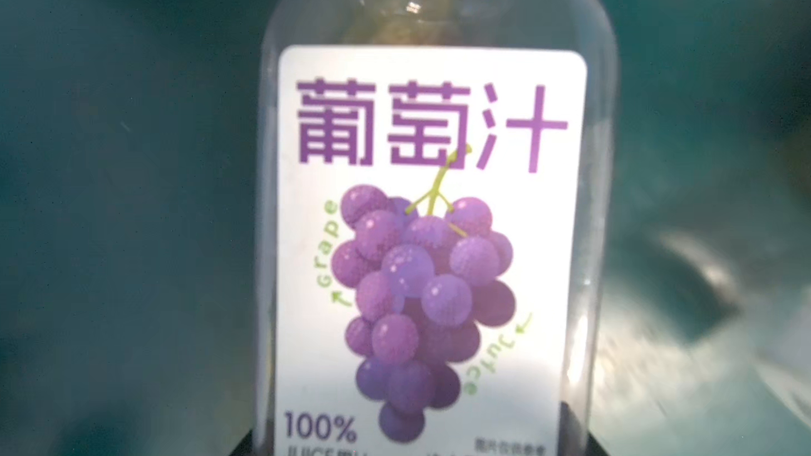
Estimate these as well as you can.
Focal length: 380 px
tool tip to the grape-juice bottle: 81 mm.
